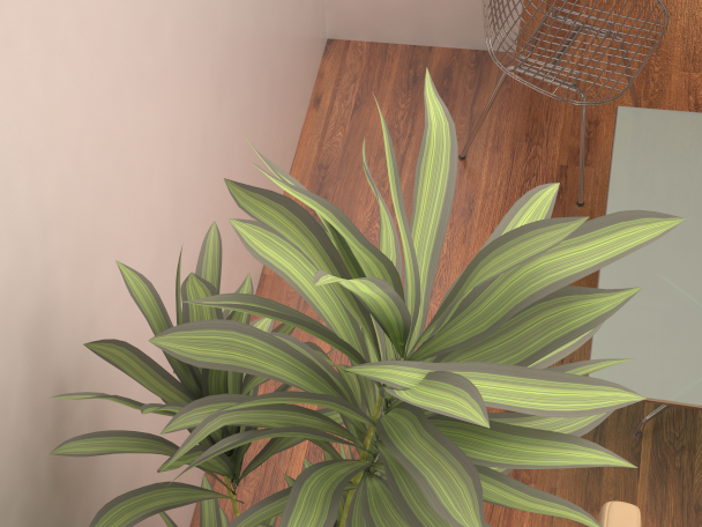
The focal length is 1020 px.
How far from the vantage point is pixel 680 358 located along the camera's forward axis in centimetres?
258

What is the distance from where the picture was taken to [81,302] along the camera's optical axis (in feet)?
6.51

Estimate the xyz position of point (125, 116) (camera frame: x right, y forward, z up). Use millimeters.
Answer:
(-463, 2120, 300)

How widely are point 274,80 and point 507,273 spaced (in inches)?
90.1

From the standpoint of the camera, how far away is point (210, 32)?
2.64 m

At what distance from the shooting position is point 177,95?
243 cm

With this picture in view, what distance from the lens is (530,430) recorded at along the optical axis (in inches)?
46.7

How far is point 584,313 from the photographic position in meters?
1.16

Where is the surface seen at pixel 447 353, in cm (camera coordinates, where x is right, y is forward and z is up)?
(12, 126, -11)

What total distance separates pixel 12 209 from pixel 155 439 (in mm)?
479

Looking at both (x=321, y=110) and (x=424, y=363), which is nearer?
(x=424, y=363)

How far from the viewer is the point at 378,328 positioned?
4.71ft

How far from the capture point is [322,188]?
369 cm

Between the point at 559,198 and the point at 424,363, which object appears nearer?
the point at 424,363

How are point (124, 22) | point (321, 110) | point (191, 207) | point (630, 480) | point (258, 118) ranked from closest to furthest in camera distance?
point (124, 22)
point (191, 207)
point (630, 480)
point (258, 118)
point (321, 110)

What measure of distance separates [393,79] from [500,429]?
2906mm

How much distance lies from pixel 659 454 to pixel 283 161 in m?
1.57

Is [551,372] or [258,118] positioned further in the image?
[258,118]

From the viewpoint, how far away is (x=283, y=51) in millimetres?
3427

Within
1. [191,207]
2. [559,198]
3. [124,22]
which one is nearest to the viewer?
[124,22]

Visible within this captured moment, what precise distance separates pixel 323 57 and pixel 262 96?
2.95ft

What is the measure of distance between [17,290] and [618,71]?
279 centimetres

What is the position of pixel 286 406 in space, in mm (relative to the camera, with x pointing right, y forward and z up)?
(-87, 1381, -194)
